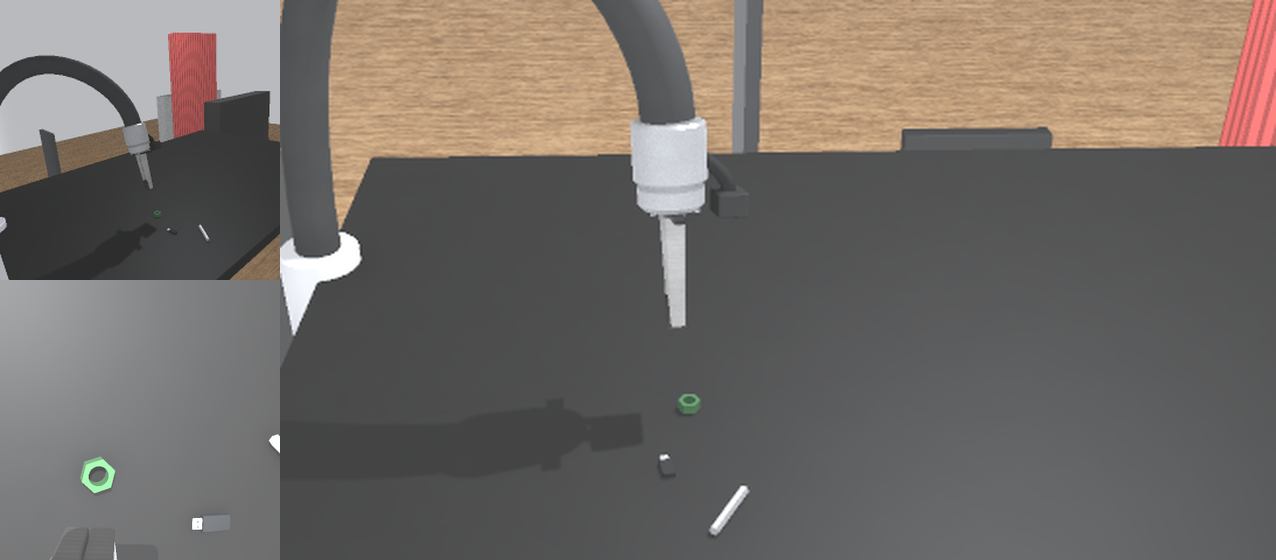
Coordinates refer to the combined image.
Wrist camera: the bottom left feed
Does the plug @ column 211, row 522 fall at a range of less than 5 inches from the camera? Write 1 for yes and 0 for no.
0

Does the nut @ column 102, row 482 fall at a range of less than 4 inches from the camera? Write 1 for yes and 0 for no.
0

Does pixel column 7, row 369 fall at a range of less than 10 inches from the camera? Write 1 for yes and 0 for no.
1

Does pixel column 5, row 353 fall at a range of less than 4 inches from the camera? Write 1 for yes and 0 for no.
0

Does pixel column 168, row 364 fall at a range of less than 14 inches from the camera? Write 1 for yes and 0 for no.
1

